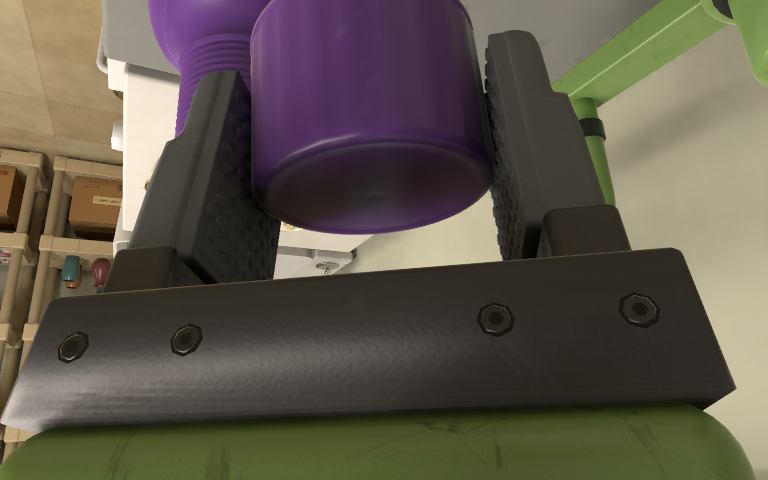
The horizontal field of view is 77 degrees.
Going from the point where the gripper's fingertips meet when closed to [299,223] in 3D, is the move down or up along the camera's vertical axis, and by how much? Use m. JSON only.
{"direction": "down", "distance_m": 0.029}

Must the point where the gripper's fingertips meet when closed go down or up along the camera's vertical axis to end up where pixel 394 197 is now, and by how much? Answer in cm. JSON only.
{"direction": "down", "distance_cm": 2.3}

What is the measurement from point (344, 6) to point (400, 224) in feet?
0.191

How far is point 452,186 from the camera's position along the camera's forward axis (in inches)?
4.48

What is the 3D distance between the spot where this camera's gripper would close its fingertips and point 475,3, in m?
0.441

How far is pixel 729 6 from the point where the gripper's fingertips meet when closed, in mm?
270

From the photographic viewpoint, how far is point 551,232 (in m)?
0.076

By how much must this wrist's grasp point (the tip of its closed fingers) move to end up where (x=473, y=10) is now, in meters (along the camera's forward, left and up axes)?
(0.384, -0.097, 0.209)

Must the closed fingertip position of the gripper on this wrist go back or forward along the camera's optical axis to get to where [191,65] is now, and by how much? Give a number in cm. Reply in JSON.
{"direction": "forward", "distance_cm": 6.5}

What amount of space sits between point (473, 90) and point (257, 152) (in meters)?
0.048

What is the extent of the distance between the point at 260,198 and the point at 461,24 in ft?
0.197

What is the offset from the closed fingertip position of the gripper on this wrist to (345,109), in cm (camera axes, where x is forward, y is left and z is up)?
(-3.7, 0.4, -0.9)

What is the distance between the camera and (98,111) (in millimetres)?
2088

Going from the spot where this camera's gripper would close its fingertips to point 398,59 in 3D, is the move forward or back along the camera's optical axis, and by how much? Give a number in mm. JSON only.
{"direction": "back", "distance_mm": 33}

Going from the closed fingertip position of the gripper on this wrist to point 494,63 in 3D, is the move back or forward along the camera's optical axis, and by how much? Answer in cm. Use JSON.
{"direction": "back", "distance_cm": 2.5}

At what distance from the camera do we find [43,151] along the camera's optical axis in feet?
7.814

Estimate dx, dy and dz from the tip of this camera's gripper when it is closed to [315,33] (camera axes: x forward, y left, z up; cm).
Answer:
(-3.0, 1.1, 0.8)

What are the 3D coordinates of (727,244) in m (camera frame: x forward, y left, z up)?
(0.515, -0.365, -0.005)

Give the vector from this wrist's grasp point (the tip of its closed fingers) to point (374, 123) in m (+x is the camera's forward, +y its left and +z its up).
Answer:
(-0.038, -0.001, -0.012)

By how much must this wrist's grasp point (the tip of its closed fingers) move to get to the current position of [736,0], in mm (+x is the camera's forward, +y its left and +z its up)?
(135, -193, 96)
